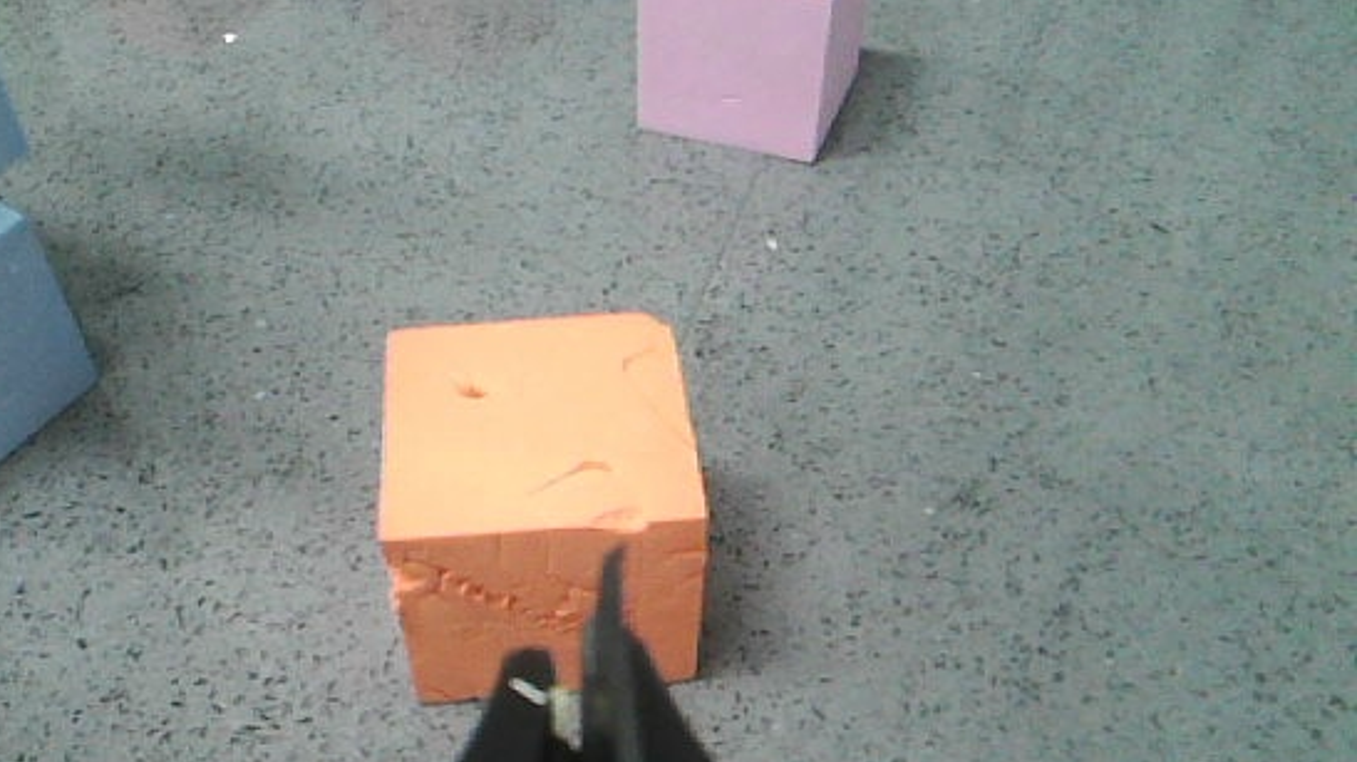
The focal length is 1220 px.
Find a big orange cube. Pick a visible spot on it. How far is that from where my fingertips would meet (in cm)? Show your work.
Where the fingertips would meet: pixel (586, 738), depth ≈ 11.7 cm
Big orange cube: pixel (539, 438), depth ≈ 24.5 cm
Ahead = object depth - fingertip depth = 24.5 - 11.7 = 12.8 cm
Right of the fingertips ≈ -0.6 cm
Down from the fingertips ≈ -2.5 cm
Total distance = sqrt(ahead^2 + right^2 + down^2) = sqrt(12.8^2 + (-0.6)^2 + (-2.5)^2) = 13.1 cm
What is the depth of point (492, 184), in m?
0.406
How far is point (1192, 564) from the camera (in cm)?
29.1
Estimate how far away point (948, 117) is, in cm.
42.3
